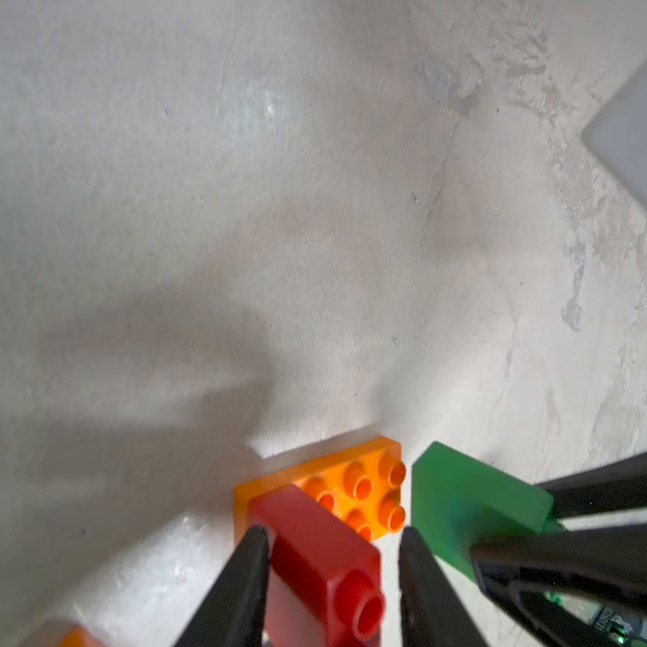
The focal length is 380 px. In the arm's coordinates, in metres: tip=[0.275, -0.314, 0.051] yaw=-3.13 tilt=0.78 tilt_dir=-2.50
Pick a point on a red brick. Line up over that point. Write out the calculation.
Red brick: at (323, 568)
Where the gripper would land: (337, 547)
Gap right in the picture ≈ -0.011 m
Gap up in the picture ≈ 0.004 m
Picture right, in the arm's axes = (cos(yaw), sin(yaw)) = (cos(-3.13), sin(-3.13)) = (-1.000, -0.012)
Picture up, in the arm's axes = (-sin(yaw), cos(yaw)) = (0.012, -1.000)
Move = gap right · picture right + gap up · picture up = -0.011 · (-1.000, -0.012) + 0.004 · (0.012, -1.000) = (0.011, -0.004) m
New position = tip + move = (0.275, -0.314) + (0.011, -0.004) = (0.286, -0.318) m
Length of the move = √(0.011² + (-0.004)²) = 0.012 m
Lined up already (within 0.02 m)? 0.012 < 0.02, so yes
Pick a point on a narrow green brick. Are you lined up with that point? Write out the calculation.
Narrow green brick: at (469, 503)
Where the gripper would land: (337, 547)
Gap right in the picture ≈ 0.043 m
Gap up in the picture ≈ 0.001 m
Picture right, in the arm's axes = (cos(yaw), sin(yaw)) = (cos(-3.13), sin(-3.13)) = (-1.000, -0.012)
Picture up, in the arm's axes = (-sin(yaw), cos(yaw)) = (0.012, -1.000)
Move = gap right · picture right + gap up · picture up = 0.043 · (-1.000, -0.012) + 0.001 · (0.012, -1.000) = (-0.043, -0.002) m
New position = tip + move = (0.275, -0.314) + (-0.043, -0.002) = (0.232, -0.316) m
Length of the move = √((-0.043)² + (-0.002)²) = 0.043 m
Lined up (within 0.02 m)? 0.043 ≥ 0.02, so no
